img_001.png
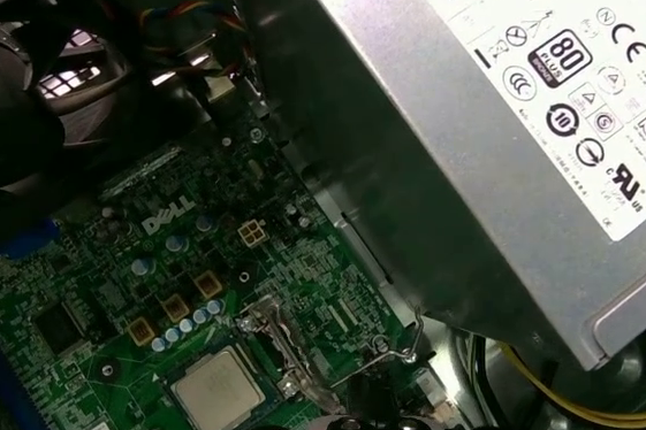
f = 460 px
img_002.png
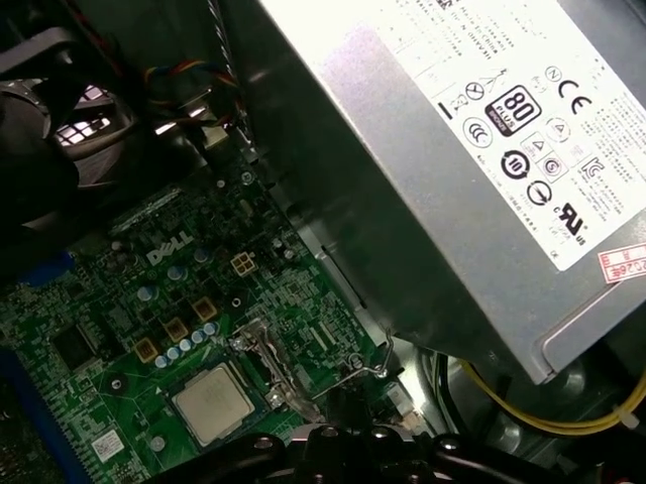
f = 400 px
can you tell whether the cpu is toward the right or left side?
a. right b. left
b. left
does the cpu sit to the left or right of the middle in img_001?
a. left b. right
a. left
